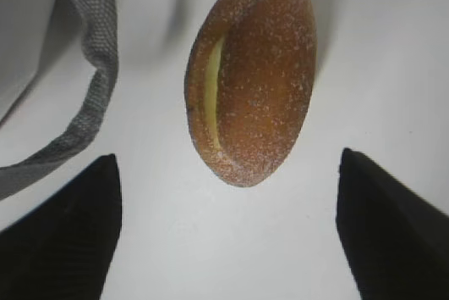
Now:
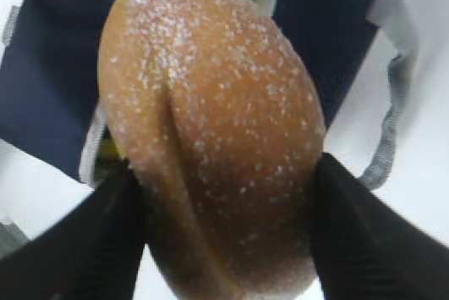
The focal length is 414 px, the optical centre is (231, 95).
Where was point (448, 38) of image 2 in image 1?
out of view
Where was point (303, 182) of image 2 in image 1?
moved
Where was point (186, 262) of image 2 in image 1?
moved
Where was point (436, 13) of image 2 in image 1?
out of view
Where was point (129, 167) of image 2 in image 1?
on the gripper
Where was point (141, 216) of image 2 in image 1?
on the gripper
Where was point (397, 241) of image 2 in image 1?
on the gripper
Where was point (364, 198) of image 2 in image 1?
on the gripper
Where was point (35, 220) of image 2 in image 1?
out of view
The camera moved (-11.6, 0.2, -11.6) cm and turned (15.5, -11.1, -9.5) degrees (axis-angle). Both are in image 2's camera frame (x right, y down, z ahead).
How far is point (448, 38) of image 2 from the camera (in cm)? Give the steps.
Same point in image 1: out of view, so can't triangulate
Estimated depth ≈ 35.0 cm
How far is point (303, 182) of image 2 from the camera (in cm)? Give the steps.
Same point in image 1: it moved, so can't triangulate
Estimated depth ≈ 10.7 cm
